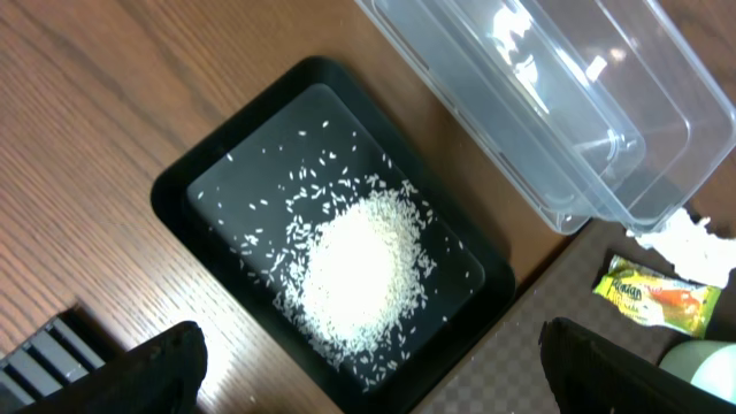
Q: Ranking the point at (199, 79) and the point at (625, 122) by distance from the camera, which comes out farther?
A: The point at (625, 122)
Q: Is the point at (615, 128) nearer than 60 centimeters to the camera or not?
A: Yes
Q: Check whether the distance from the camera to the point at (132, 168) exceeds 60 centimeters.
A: No
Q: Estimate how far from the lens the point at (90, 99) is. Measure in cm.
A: ~31.2 centimeters
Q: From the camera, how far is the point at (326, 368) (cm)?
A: ~33.2 centimeters
